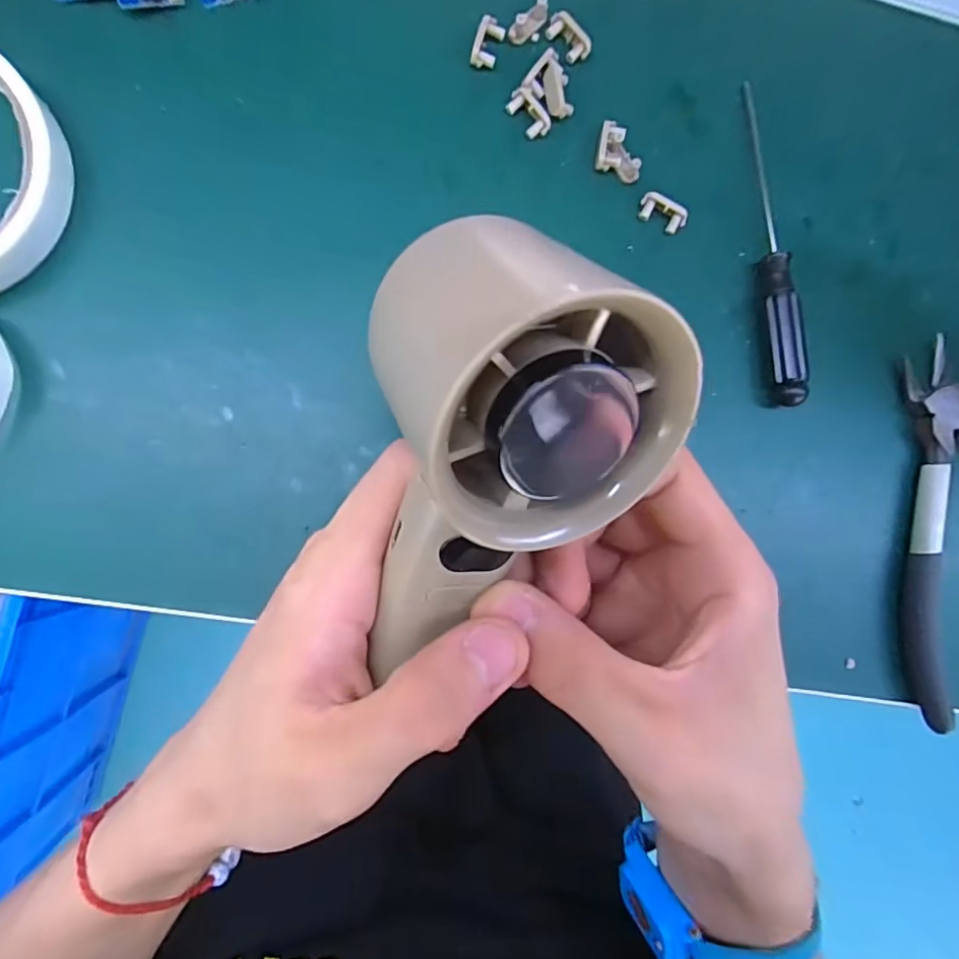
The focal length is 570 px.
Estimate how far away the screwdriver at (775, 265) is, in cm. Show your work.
Opposite edges: (748, 82), (781, 407)
Actual span parallel to the image plane ≈ 13.1 cm
Span in the image = √((781 - 748)² + (407 - 82)²) = 327 px
Depth = focal length · actual span / span in the image = 570 · 13.1 / 327 = 22.8 cm
